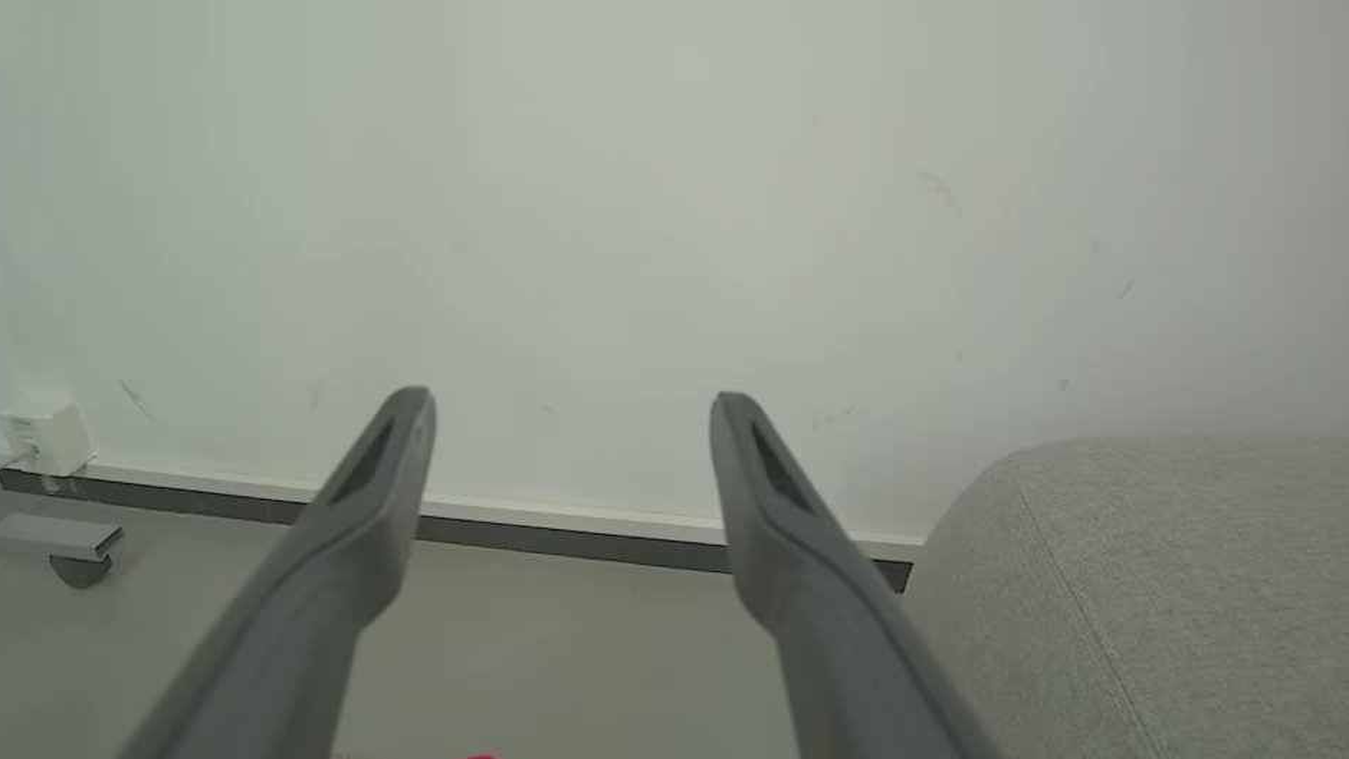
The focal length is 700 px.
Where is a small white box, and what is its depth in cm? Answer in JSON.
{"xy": [42, 423], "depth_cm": 86.0}
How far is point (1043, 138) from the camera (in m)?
0.530
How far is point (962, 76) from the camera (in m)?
0.524
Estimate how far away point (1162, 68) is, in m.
0.491
